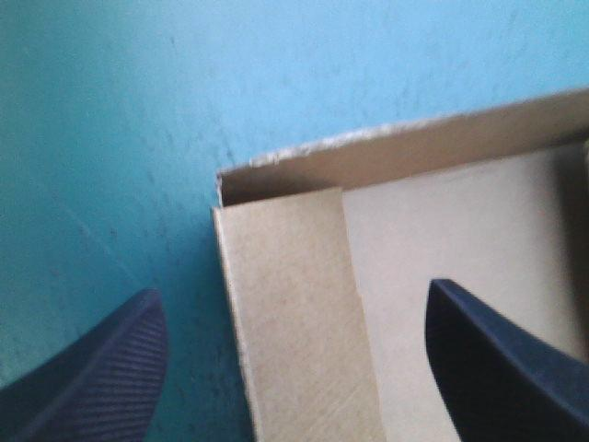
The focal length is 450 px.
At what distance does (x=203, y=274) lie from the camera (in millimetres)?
266

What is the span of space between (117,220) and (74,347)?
18.2 cm

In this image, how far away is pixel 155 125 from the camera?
265 mm

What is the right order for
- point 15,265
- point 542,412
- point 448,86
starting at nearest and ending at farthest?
point 542,412, point 15,265, point 448,86

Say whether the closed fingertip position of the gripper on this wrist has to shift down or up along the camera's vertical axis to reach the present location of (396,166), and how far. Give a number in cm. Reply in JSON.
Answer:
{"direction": "up", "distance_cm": 4.8}

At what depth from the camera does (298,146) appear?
277 millimetres

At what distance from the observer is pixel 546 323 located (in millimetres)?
297

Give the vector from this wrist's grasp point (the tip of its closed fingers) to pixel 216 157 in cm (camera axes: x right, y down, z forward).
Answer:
(-4.6, -5.5, 15.0)

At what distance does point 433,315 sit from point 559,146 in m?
0.244

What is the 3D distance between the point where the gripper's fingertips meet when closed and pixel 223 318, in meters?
0.158

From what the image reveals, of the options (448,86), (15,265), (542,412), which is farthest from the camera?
(448,86)

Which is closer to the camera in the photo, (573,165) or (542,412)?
(542,412)

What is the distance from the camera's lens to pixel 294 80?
0.911ft

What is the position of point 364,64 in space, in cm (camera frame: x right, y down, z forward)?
(4.6, -8.3, 28.4)

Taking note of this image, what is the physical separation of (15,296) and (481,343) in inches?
9.85

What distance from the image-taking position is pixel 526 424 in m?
0.073

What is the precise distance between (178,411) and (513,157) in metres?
0.258

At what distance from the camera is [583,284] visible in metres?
0.302

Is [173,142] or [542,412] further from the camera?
[173,142]

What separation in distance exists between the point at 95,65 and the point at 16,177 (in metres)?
0.076

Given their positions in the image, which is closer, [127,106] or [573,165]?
[127,106]

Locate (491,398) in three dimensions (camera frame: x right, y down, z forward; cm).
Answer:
(3.8, 3.8, 8.6)

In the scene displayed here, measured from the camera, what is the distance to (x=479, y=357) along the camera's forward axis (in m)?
0.091

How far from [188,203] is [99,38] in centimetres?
10.6

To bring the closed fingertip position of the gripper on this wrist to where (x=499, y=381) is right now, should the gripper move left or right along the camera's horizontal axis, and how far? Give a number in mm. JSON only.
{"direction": "right", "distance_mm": 36}

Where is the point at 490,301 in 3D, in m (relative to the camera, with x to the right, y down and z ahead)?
(0.127, 0.066, 0.292)

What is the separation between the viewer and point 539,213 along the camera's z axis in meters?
0.299
